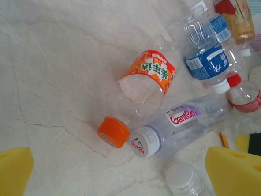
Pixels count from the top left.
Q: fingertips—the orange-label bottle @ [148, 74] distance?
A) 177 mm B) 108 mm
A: B
